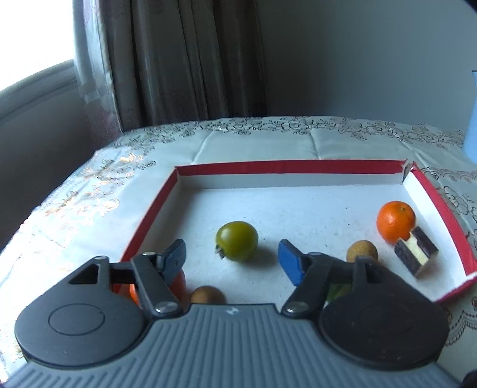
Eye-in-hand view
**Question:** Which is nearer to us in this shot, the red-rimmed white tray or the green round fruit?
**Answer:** green round fruit

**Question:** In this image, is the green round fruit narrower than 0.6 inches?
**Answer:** No

